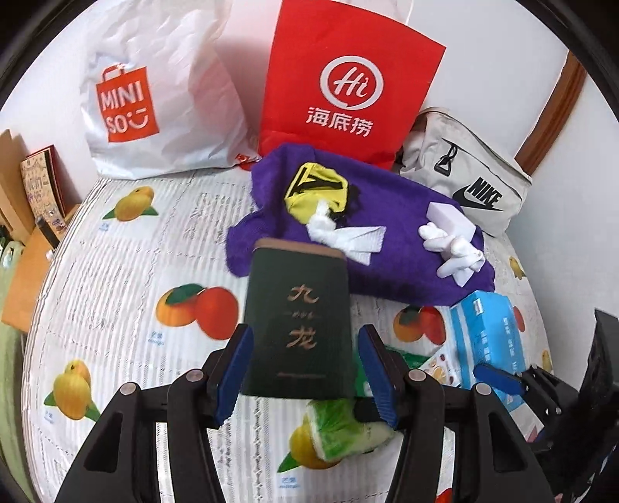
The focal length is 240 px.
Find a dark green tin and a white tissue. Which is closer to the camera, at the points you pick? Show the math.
Dark green tin: at (300, 325), depth ≈ 15.6 cm
White tissue: at (348, 236), depth ≈ 26.4 cm
Depths: 15.6 < 26.4
Closer: dark green tin
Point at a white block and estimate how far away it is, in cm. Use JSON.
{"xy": [451, 221], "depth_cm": 30.1}
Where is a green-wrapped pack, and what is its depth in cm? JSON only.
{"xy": [341, 430], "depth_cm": 15.8}
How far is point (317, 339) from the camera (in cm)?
15.4
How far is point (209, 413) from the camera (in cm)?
6.3
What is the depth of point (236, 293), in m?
0.224
